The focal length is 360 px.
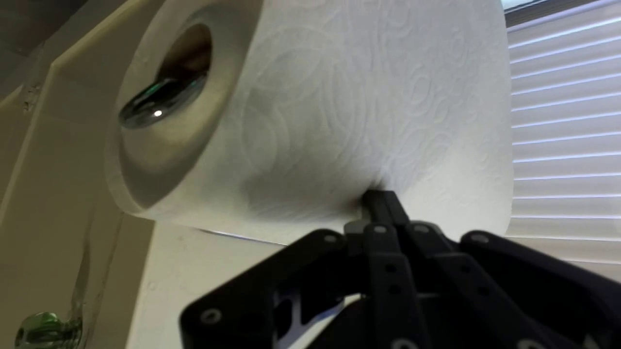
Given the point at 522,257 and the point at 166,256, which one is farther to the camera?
the point at 166,256

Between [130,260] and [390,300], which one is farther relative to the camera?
[130,260]

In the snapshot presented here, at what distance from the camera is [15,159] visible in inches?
19.86

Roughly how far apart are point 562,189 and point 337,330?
0.379 metres

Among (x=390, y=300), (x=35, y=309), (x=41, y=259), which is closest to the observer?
(x=390, y=300)

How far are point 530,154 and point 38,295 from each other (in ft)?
1.635

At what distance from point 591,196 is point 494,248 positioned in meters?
0.321

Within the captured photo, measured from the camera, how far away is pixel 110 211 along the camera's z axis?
0.837 feet

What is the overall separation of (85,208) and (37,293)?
0.092m

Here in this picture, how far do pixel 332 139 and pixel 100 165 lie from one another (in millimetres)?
241

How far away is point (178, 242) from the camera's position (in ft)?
0.724

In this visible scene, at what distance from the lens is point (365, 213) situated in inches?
6.05

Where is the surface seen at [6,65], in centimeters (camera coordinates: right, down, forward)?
(-70.1, -25.3, 81.4)

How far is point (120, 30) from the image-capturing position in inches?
15.11

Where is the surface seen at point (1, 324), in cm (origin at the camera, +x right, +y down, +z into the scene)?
(-30.3, 14.4, 34.7)

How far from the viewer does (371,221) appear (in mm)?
139

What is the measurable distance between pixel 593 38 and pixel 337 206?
1.305ft

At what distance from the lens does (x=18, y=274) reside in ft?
1.173

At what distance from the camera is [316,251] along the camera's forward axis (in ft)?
0.369

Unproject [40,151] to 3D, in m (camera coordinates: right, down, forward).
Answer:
(-0.337, -0.030, 0.441)

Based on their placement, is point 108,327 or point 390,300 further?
point 108,327

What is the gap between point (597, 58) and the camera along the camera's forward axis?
0.377m

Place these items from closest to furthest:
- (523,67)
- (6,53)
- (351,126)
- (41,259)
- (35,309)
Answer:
(351,126) < (35,309) < (41,259) < (523,67) < (6,53)
